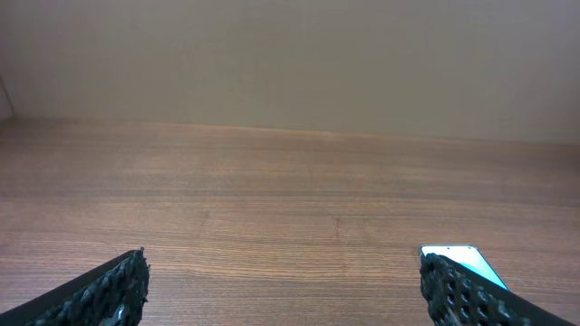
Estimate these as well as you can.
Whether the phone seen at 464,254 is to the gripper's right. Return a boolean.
true

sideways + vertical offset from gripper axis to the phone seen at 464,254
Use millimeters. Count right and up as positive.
200, -168

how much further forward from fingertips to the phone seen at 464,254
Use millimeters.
185

